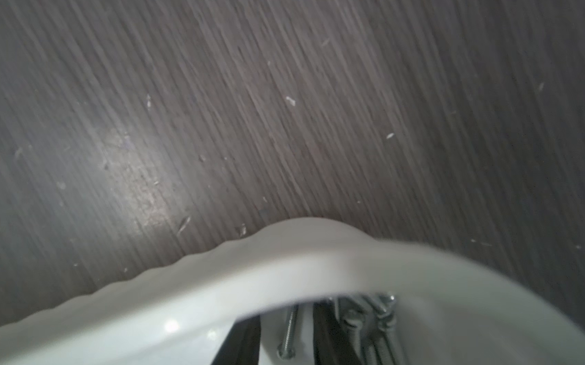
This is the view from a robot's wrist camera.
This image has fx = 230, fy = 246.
**Question:** How much distance separates the camera from the surface at (552,210)?
A: 63 millimetres B: 150 millimetres C: 97 millimetres
**Answer:** C

**Question:** Work out how far the surface at (284,181) is from the camera's viewpoint.
A: 93 millimetres B: 381 millimetres C: 46 millimetres D: 189 millimetres
**Answer:** A

**Question:** How far is the surface at (33,118) from where the picture was taken?
A: 89 millimetres B: 188 millimetres C: 42 millimetres
**Answer:** A

**Question:** Please tell me the depth of the surface at (280,185) as seen from the camera.
A: 61 millimetres B: 93 millimetres C: 144 millimetres
**Answer:** B

**Question:** The surface at (284,181) to the surface at (350,112), how far?
A: 37 millimetres B: 9 millimetres C: 18 millimetres
**Answer:** A

**Question:** Say how far the surface at (33,118) is from the surface at (167,148).
A: 109 millimetres B: 51 millimetres
**Answer:** B

**Question:** What is the distance between the camera and the surface at (167,148)?
A: 195 millimetres B: 418 millimetres C: 895 millimetres D: 91 millimetres
**Answer:** D

